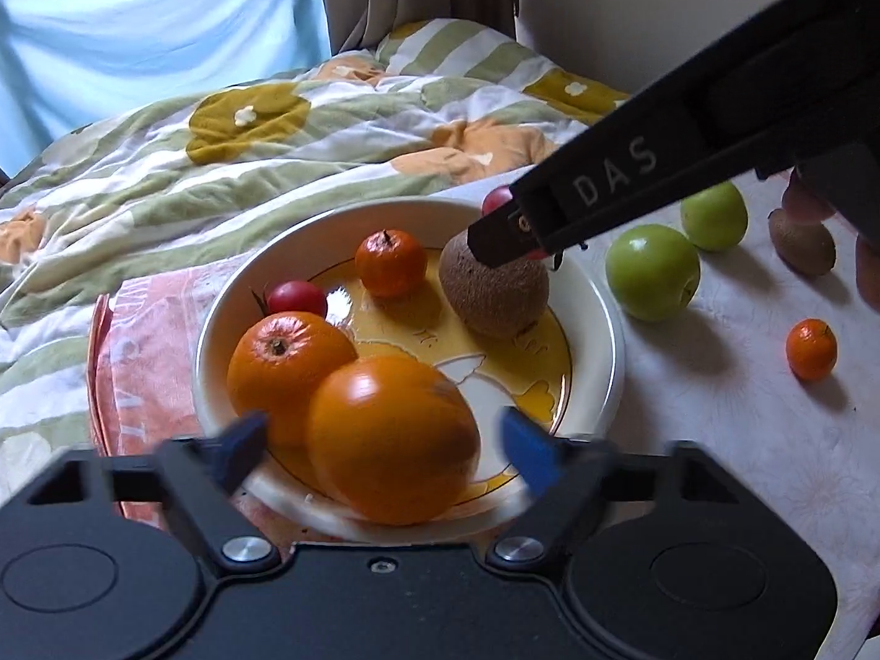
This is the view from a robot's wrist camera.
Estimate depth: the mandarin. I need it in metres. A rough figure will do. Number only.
0.24
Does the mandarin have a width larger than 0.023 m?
yes
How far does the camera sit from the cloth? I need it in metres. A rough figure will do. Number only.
0.19
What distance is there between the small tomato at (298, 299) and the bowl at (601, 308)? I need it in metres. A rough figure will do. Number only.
0.15
